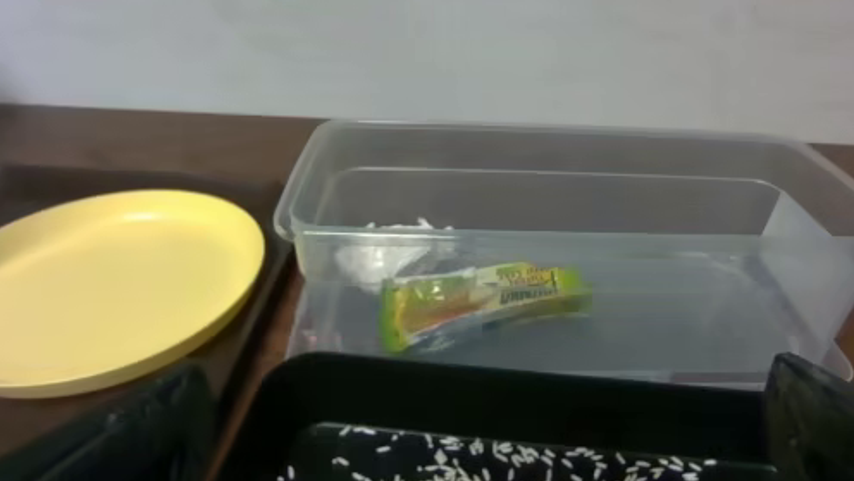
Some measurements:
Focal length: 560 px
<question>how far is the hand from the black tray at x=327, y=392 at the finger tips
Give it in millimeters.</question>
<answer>197 mm</answer>
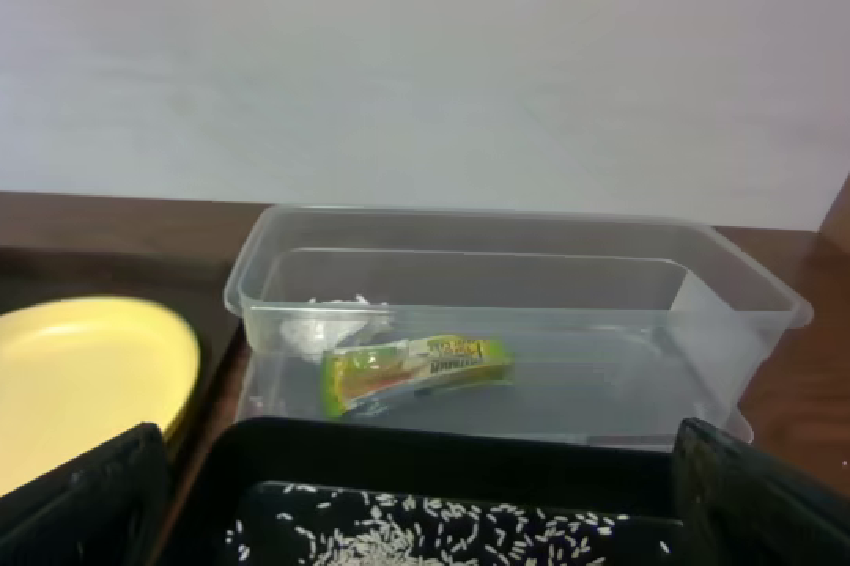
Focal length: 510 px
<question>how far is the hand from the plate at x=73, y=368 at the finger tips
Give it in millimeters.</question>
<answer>337 mm</answer>
